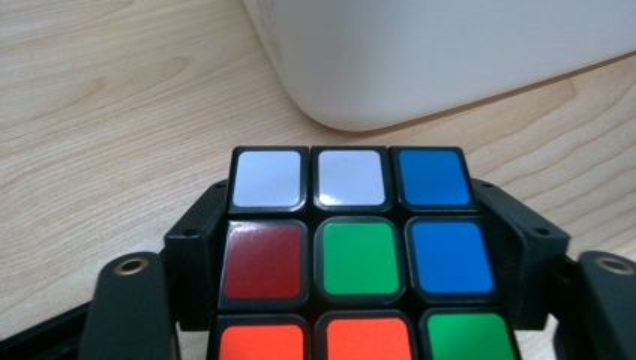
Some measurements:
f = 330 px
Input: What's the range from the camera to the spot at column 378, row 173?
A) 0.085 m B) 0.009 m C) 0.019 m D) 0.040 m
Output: A
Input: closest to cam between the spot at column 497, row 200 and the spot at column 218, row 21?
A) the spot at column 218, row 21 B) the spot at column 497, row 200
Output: B
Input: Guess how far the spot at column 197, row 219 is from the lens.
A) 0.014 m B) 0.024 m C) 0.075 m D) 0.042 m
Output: C
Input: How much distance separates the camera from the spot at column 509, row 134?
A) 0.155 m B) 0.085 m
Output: A
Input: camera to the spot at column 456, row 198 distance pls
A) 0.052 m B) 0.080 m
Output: B
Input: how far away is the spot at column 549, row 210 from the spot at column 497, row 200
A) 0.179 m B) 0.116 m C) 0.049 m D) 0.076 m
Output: D
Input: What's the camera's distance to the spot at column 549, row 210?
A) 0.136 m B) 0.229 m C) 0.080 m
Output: A
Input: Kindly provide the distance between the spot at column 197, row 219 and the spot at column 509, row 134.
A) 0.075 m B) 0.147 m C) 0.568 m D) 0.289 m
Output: B
